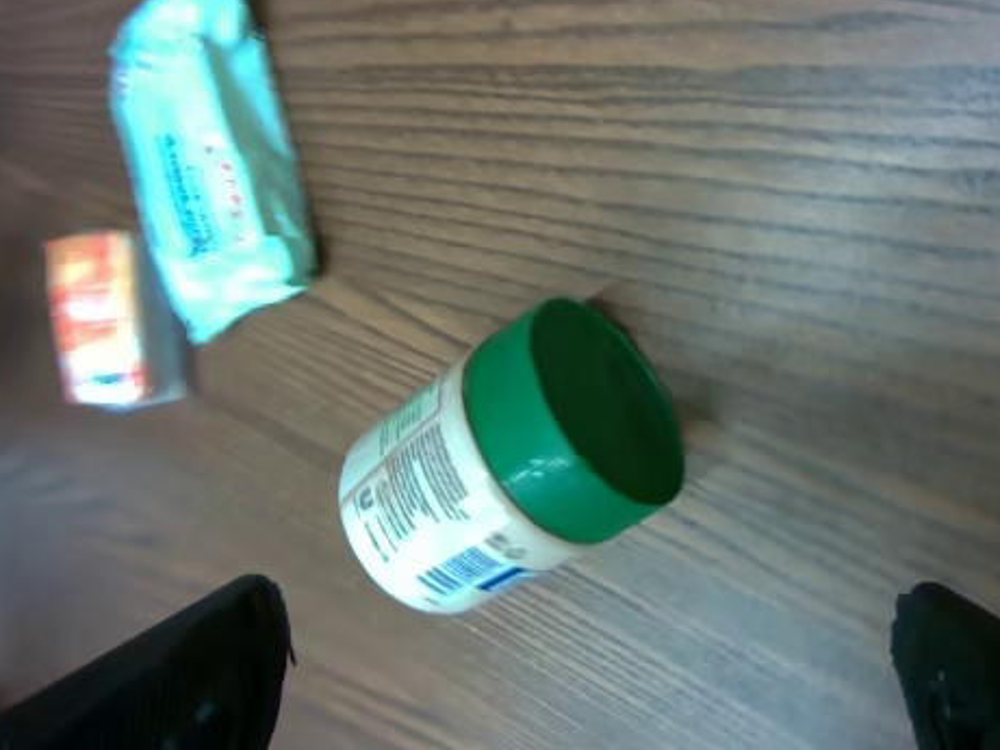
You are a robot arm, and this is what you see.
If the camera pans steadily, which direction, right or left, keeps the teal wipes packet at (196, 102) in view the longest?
left
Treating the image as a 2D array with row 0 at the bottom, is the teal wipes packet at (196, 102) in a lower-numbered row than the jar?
no
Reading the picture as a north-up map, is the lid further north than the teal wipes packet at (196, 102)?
no
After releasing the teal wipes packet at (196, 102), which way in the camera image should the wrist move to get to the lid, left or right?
right
